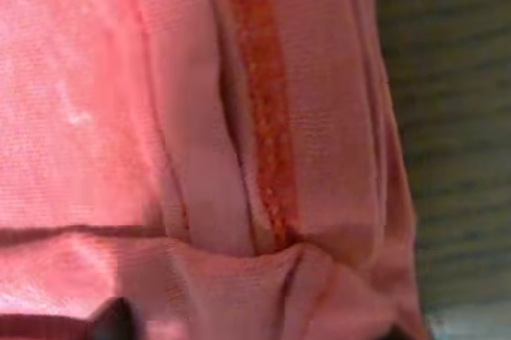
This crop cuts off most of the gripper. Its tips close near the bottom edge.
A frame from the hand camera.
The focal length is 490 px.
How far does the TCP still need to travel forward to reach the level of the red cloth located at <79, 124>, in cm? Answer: 1.1 centimeters
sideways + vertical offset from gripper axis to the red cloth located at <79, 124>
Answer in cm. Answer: left 2.8 centimeters; up 4.0 centimeters
